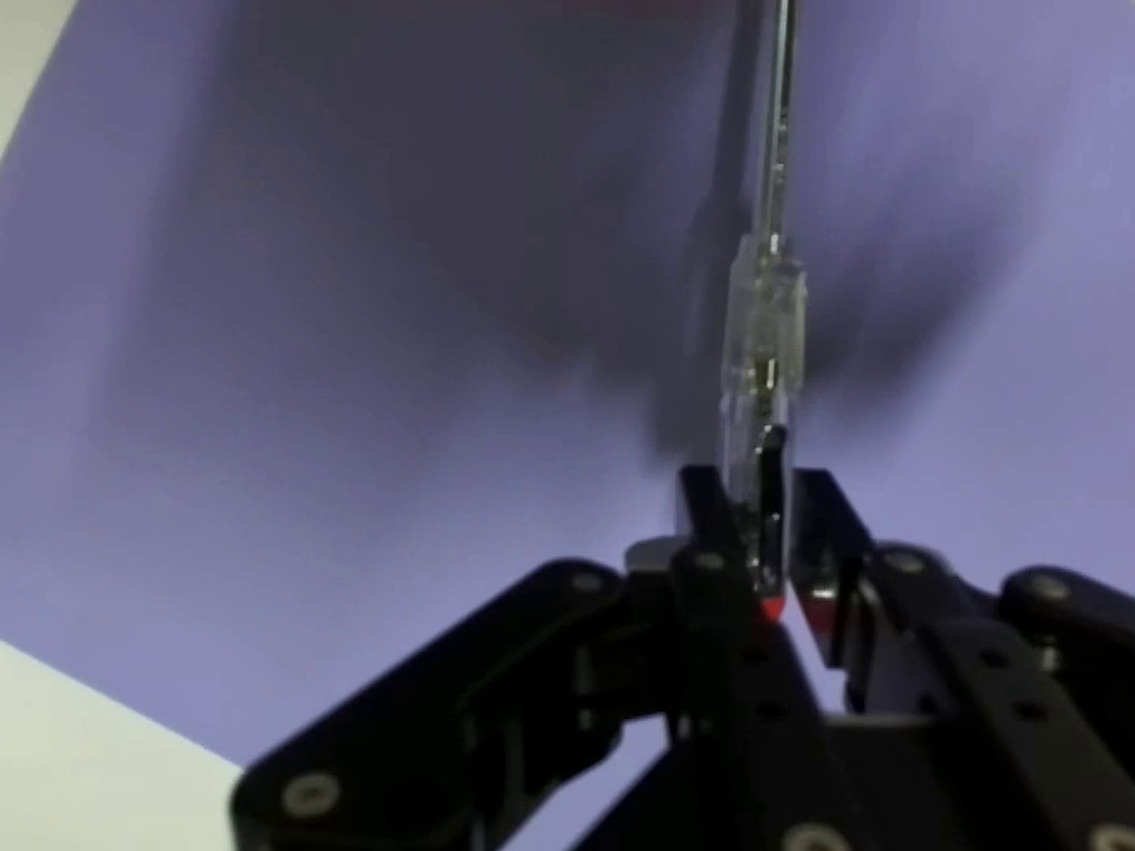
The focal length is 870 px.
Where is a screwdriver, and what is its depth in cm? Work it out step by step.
Position in the image: (765, 299)
Opposite edges: (727, 307), (804, 310)
Apparent size = sqrt((804 - 727)^2 + (310 - 307)^2) = 77 px
Actual size ≈ 1.5 cm
Distance from the camera = focal length * actual size / apparent size = 870 * 1.5 / 77 = 16.9 cm
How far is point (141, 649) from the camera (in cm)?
21.4
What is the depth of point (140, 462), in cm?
19.8
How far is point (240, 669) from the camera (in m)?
0.216
